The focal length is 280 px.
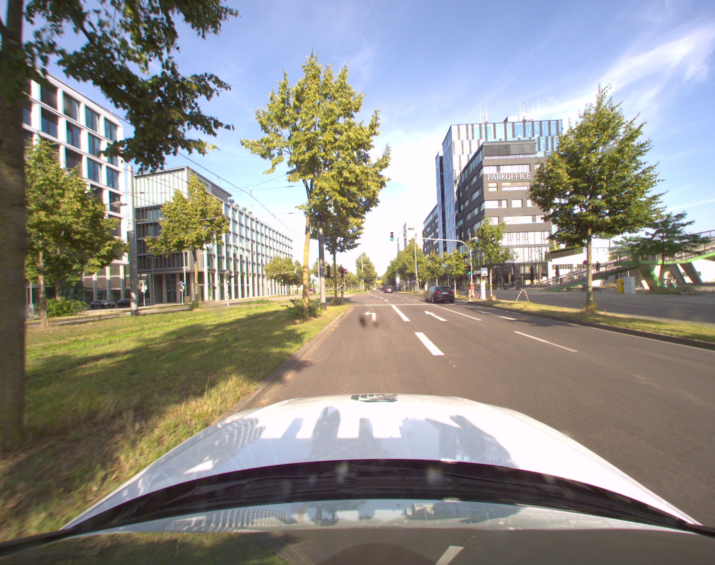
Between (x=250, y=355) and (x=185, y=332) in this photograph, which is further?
(x=185, y=332)

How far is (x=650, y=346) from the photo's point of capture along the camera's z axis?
6.41 m

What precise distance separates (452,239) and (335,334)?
1945cm

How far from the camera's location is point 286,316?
47.0 ft

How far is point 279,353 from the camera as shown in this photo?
596 cm

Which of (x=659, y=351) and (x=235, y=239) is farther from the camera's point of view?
(x=235, y=239)

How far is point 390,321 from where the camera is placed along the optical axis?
38.7 feet

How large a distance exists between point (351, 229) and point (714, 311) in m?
19.4

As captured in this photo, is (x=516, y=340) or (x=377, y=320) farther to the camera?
(x=377, y=320)

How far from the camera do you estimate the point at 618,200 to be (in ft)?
34.4

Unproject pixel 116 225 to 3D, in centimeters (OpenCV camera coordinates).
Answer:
(-1143, -267, 1418)

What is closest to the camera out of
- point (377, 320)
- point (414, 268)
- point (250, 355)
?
point (250, 355)

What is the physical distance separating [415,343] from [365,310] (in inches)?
397

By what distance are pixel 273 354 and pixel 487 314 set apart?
1154 centimetres

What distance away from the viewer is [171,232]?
21.0 metres

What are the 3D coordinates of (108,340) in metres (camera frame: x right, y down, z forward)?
(-7.46, 1.73, 8.91)

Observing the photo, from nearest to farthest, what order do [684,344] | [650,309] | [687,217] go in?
1. [684,344]
2. [650,309]
3. [687,217]

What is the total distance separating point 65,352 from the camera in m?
7.69

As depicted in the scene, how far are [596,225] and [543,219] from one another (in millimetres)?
2057

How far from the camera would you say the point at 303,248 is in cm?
1256

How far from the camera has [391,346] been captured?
7.00m

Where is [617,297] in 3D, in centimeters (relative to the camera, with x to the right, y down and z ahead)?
(2112, 114, 2204)

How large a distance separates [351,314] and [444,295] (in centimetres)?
1009
